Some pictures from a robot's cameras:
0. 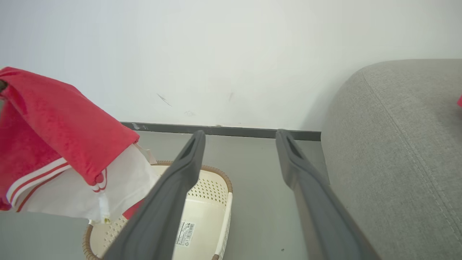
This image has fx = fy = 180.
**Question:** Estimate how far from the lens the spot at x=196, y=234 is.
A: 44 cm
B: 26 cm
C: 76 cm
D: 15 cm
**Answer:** A

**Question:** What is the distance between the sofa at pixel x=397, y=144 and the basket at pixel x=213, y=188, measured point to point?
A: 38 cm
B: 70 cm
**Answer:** A

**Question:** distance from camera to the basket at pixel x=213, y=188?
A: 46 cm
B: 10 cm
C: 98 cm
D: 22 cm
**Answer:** A

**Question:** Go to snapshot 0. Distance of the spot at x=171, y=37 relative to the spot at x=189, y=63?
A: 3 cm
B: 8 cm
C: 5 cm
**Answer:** B

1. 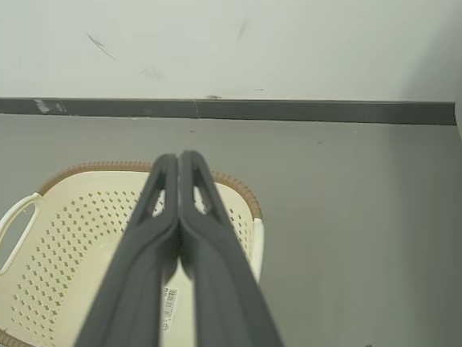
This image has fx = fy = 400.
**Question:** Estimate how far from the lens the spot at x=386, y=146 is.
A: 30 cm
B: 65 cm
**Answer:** B

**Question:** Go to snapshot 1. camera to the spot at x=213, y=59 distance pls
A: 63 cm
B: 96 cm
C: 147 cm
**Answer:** A

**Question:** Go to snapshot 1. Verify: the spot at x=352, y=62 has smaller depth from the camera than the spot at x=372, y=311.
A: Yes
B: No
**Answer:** B

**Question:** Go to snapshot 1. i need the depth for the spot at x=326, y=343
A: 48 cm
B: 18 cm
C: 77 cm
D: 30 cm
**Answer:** A

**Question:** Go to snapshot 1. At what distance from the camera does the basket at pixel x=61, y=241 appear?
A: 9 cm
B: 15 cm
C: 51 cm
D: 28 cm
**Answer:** C

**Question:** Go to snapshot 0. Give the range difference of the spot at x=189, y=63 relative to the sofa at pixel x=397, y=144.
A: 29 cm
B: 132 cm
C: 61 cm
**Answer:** A

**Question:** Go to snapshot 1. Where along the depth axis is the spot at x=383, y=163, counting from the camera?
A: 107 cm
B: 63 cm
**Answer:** B

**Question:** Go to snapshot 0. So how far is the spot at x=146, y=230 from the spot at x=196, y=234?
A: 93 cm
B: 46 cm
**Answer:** B

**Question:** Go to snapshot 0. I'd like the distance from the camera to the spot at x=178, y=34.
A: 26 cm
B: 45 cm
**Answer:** B

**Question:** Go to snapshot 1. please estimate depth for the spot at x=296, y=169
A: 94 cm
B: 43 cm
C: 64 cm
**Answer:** C

